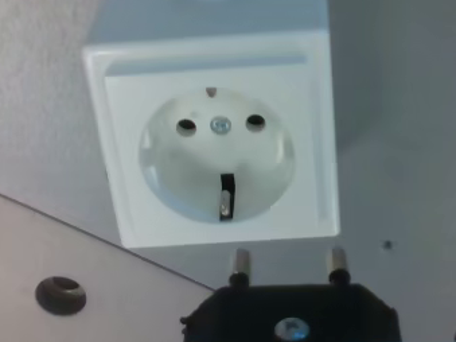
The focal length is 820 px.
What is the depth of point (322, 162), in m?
0.210
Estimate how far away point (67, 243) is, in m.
0.278
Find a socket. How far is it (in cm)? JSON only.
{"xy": [209, 67], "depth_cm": 19.6}
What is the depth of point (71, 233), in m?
0.276
